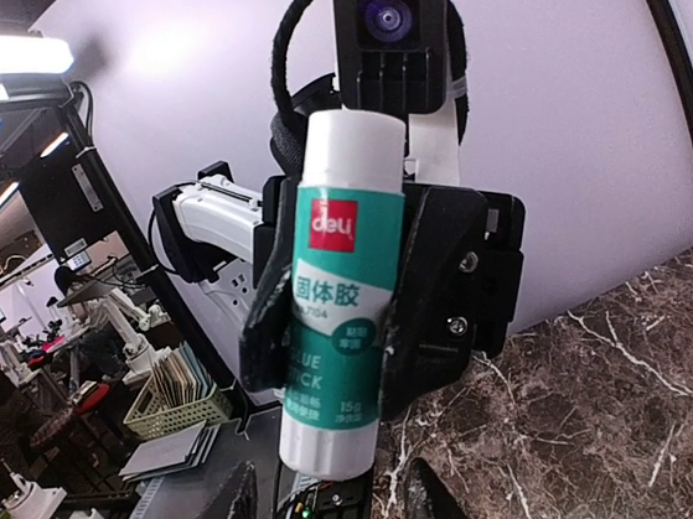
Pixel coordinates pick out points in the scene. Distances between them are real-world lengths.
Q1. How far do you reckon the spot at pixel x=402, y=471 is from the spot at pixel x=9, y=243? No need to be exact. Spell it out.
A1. four hundred ninety-three centimetres

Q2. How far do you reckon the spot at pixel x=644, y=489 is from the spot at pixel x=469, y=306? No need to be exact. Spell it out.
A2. thirty-eight centimetres

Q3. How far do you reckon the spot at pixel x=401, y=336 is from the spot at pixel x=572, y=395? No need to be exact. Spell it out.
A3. fifty-two centimetres

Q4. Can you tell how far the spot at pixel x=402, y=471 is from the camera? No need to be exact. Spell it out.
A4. fifty-one centimetres

